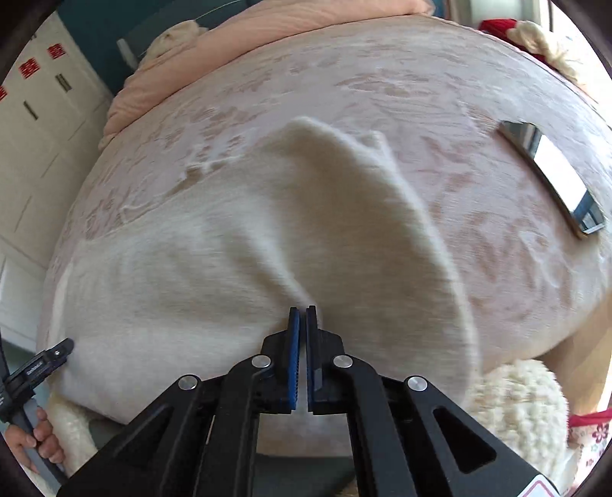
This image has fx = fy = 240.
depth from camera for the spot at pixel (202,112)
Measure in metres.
Approximately 0.392 metres.

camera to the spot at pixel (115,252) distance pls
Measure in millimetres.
The camera is 190 millimetres from the spot at pixel (115,252).

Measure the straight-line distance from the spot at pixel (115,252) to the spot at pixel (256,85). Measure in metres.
They're about 0.406 metres apart.

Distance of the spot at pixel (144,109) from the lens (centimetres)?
Somewhere near 66.9 centimetres.

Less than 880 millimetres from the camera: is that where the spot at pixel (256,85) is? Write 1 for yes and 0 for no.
1

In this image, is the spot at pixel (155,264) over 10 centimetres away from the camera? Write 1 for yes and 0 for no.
1

